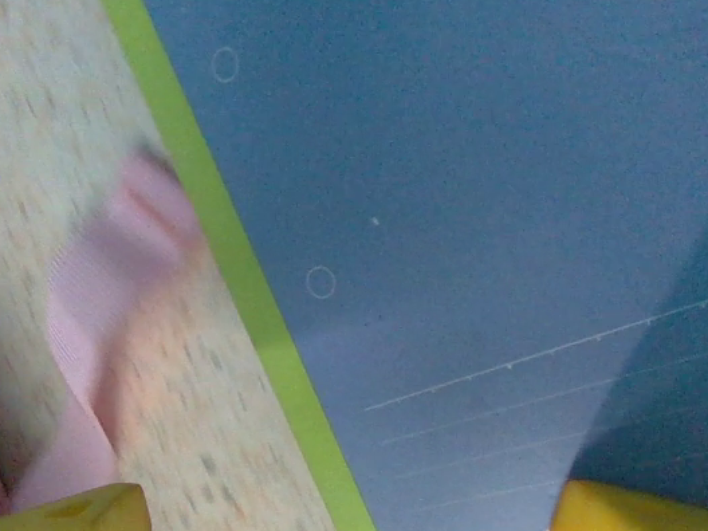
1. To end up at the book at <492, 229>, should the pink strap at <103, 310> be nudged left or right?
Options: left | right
right
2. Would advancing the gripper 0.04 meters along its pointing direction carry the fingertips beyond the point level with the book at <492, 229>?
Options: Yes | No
Yes
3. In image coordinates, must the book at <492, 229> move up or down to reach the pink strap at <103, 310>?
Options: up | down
down
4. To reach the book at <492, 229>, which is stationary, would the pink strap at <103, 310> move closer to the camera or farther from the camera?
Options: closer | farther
closer
